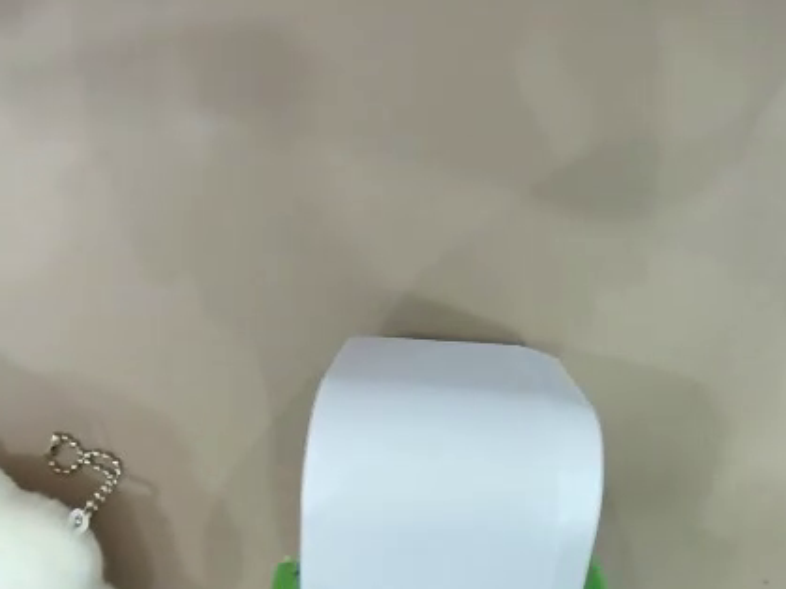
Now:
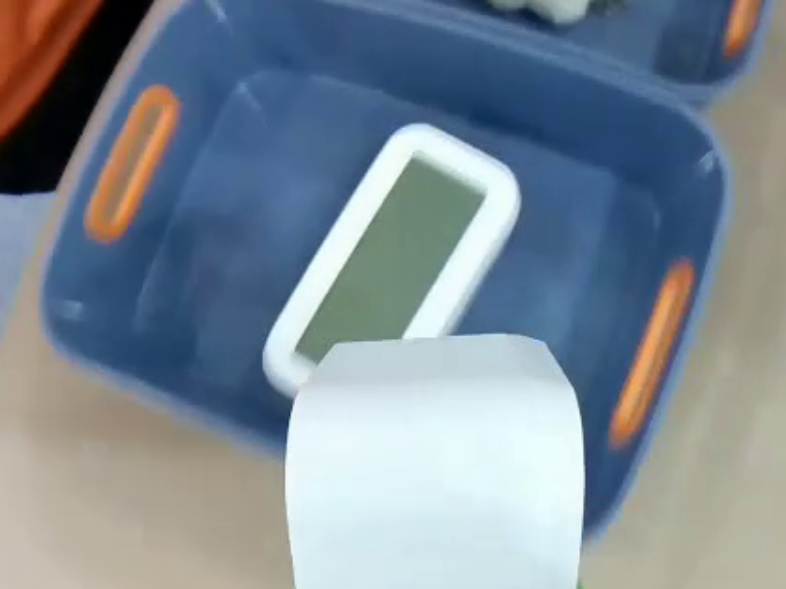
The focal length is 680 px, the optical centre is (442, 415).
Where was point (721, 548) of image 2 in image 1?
out of view
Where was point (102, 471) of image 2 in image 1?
out of view
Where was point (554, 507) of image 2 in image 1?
moved
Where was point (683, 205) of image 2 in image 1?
out of view
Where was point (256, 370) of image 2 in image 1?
out of view
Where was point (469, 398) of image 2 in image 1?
moved
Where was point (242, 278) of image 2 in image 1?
out of view
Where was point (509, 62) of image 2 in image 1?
out of view
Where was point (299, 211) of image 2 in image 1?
out of view
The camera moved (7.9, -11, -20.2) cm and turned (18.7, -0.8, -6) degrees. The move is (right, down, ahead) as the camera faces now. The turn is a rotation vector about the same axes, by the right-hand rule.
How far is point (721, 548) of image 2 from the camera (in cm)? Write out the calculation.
In image 1: out of view, so can't triangulate
Depth ≈ 35.3 cm
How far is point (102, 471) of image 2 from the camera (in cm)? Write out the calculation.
In image 1: out of view, so can't triangulate
Depth ≈ 37.0 cm
